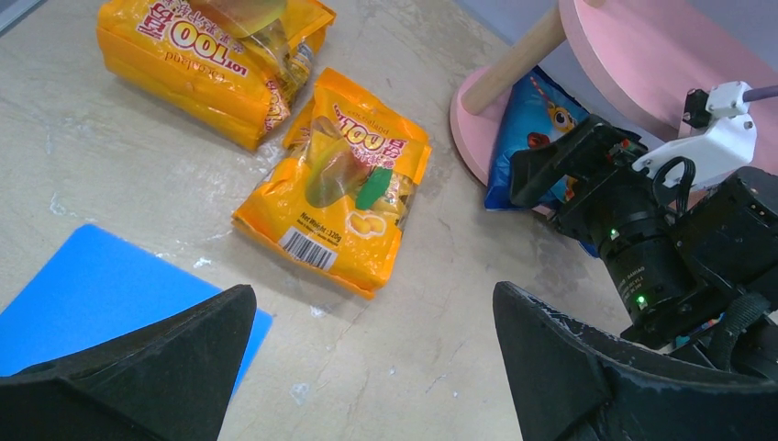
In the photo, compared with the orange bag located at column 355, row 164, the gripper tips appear lower.
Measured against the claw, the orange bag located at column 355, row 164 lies left.
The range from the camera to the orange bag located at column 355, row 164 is 33.5 centimetres.
